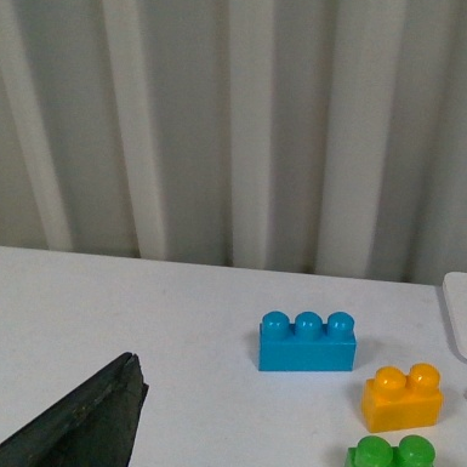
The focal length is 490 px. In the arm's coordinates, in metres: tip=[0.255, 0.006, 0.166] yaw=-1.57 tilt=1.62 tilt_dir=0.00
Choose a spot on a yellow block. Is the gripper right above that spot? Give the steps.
Yellow block: pixel (403, 398)
Where the gripper would land: below the picture
Error right in the picture ≈ 0.094 m
Error up in the picture ≈ 0.247 m
Picture right, in the arm's axes = (cos(yaw), sin(yaw)) = (cos(-1.57), sin(-1.57)) = (0.001, -1.000)
Picture up, in the arm's axes = (-sin(yaw), cos(yaw)) = (1.000, 0.001)
Move = error right * picture right + error up * picture up = 0.094 * (0.001, -1.000) + 0.247 * (1.000, 0.001) = (0.247, -0.094) m
Target = tip + move = (0.255, 0.006) + (0.247, -0.094) = (0.502, -0.088) m
Length of the move = sqrt(0.247^2 + (-0.094)^2) = 0.264 m
Lined up (within 0.02 m)? 0.264 >= 0.02, so no
